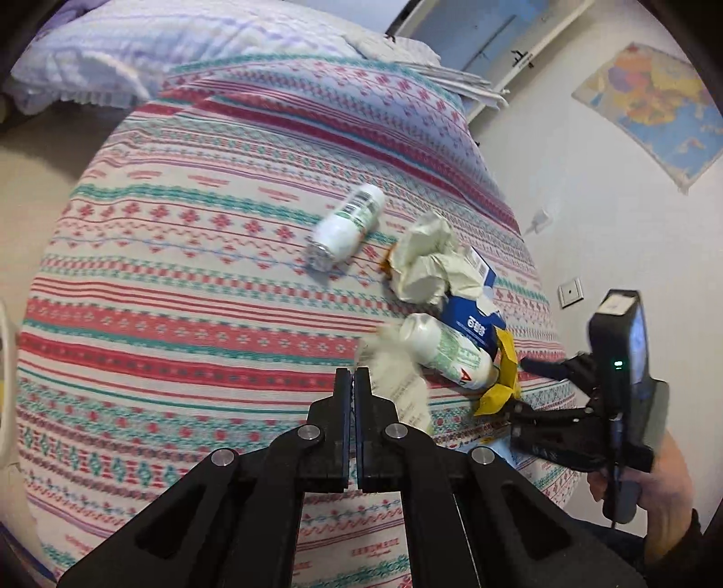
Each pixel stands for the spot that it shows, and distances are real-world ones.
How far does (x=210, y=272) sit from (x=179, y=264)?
2.6 cm

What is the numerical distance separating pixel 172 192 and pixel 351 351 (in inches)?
8.17

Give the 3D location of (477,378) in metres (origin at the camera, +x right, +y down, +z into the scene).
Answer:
(0.109, 0.064, 0.221)

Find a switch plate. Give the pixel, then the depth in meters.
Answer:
[570, 292], 0.707 meters

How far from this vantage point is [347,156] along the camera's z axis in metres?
0.32

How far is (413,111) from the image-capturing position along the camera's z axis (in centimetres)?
28.0

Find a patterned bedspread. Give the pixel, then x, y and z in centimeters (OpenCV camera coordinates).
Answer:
(181,281), at (-12.2, -1.7, 16.9)

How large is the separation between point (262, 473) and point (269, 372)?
119 mm

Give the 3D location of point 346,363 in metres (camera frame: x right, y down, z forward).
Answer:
(-0.005, 0.043, 0.204)

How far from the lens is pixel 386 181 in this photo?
1.104 feet

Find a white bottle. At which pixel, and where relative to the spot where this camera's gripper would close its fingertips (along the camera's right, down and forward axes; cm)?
[346,226], offset (-0.6, -9.8, 8.9)

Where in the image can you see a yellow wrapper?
(499, 385)

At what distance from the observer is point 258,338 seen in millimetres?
181

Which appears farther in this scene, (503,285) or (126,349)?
(503,285)

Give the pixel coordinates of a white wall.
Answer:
[588, 204]

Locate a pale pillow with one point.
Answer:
(149, 50)

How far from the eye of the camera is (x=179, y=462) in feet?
0.40

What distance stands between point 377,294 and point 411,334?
0.175 feet

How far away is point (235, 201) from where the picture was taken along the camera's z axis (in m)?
0.22

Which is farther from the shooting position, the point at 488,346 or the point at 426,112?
the point at 426,112

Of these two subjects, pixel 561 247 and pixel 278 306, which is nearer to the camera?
pixel 278 306

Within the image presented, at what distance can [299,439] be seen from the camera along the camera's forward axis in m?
0.07

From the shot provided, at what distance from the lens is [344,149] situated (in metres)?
0.33
